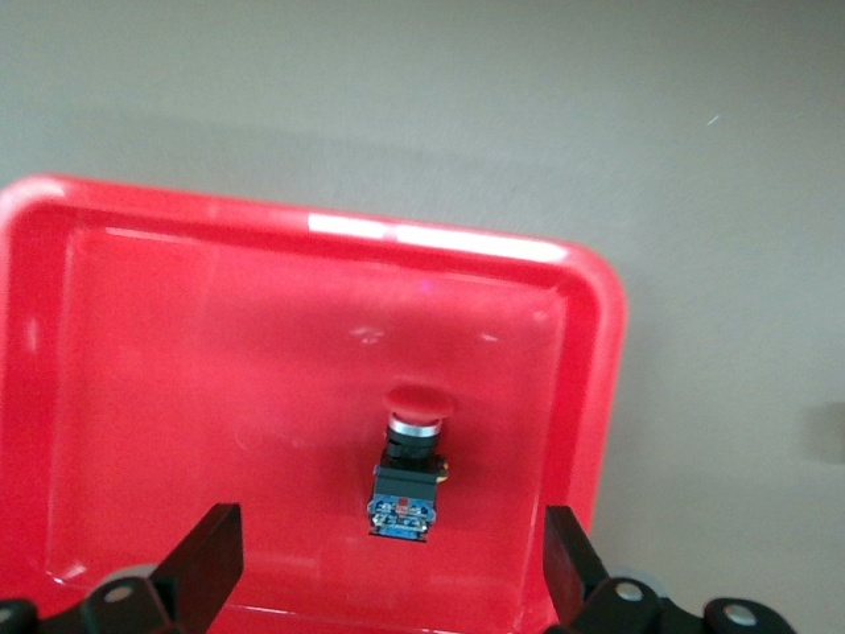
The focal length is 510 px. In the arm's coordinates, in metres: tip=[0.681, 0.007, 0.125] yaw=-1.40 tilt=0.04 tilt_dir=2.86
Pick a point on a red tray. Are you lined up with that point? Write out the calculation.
Red tray: at (203, 353)
Where the gripper would land: (411, 413)
Gap right in the image ≈ -0.120 m
Gap up in the image ≈ 0.031 m
Image right, in the arm's axes = (cos(yaw), sin(yaw)) = (cos(-1.40), sin(-1.40)) = (0.170, -0.985)
Image up, in the arm's axes = (-sin(yaw), cos(yaw)) = (0.985, 0.170)
Move = gap right × image right + gap up × image up = -0.120 × (0.170, -0.985) + 0.031 × (0.985, 0.170) = (0.010, 0.123) m
Goal = tip + move = (0.681, 0.007) + (0.010, 0.123) = (0.691, 0.130) m
Length of the move = √(0.010² + 0.123²) = 0.123 m
Lined up (within 0.02 m)? 0.123 ≥ 0.02, so no
